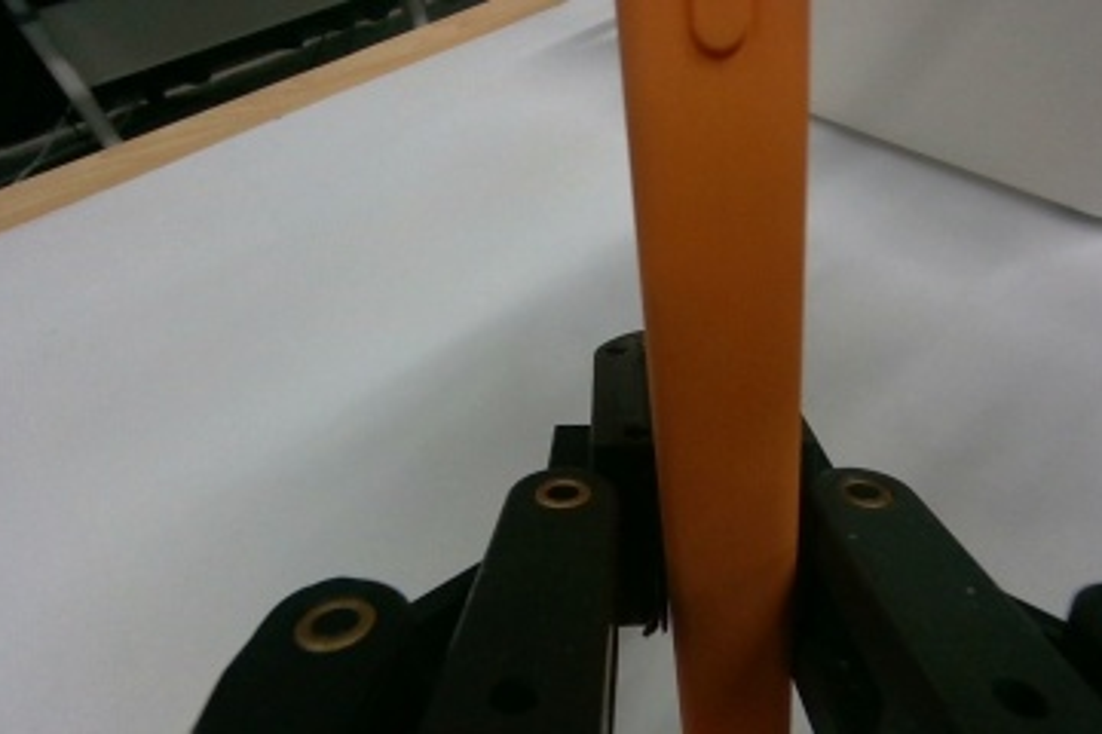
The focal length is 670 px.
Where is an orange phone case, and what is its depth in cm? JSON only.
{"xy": [714, 53], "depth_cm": 5.0}
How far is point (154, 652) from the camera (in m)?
0.167
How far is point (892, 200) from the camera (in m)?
0.273
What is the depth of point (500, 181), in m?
0.301
